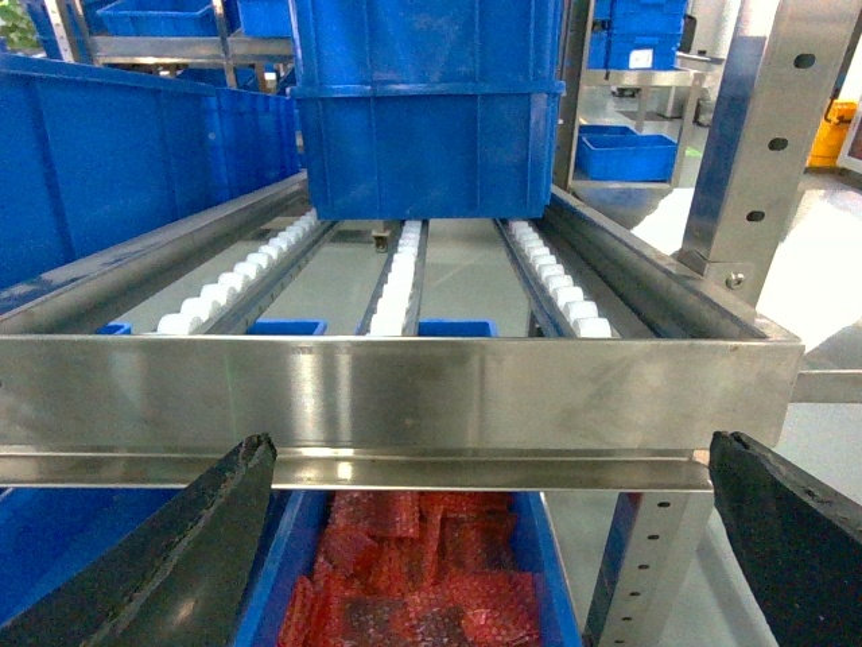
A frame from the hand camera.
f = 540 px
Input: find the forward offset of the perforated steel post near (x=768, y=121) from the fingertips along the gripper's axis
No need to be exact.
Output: 11 inches
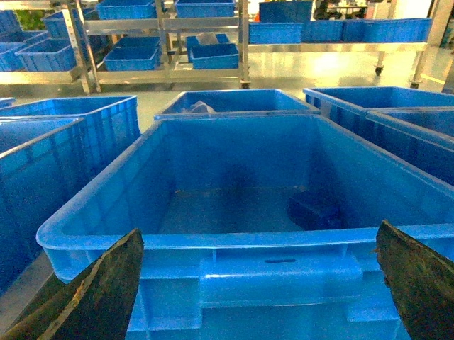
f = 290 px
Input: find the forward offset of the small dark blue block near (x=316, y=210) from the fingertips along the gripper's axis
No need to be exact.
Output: 11 inches
